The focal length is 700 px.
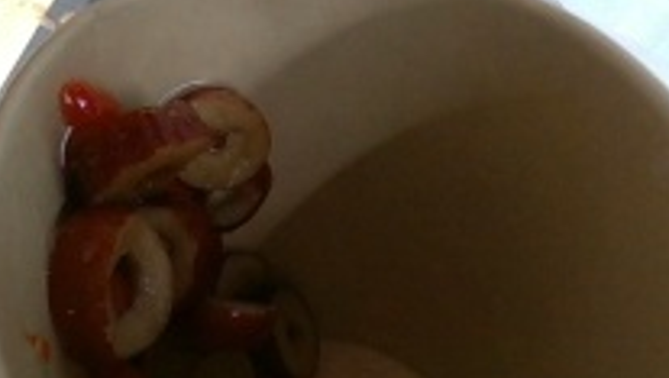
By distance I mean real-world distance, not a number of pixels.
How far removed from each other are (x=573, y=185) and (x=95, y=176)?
0.063 metres

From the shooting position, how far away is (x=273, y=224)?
0.136 m

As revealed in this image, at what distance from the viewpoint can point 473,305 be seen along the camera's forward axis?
0.128 meters

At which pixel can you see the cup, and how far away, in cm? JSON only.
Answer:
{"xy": [531, 189], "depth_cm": 10.3}

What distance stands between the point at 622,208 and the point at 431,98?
0.107 ft

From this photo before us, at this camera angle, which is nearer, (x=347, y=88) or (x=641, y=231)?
(x=641, y=231)

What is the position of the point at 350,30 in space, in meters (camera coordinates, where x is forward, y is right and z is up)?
(0.105, 0.002, 0.024)

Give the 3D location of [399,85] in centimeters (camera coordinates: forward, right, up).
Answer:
(11.2, 1.0, 1.6)

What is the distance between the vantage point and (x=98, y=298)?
0.084m

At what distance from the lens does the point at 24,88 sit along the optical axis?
77 mm

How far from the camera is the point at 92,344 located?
85 millimetres

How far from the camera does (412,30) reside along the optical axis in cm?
10.2

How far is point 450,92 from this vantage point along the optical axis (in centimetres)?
10.8

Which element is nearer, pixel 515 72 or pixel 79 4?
pixel 515 72

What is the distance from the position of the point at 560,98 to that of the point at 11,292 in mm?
71

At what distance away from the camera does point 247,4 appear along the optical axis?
97mm

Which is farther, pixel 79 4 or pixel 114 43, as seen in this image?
pixel 79 4

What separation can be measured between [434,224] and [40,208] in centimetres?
7.0
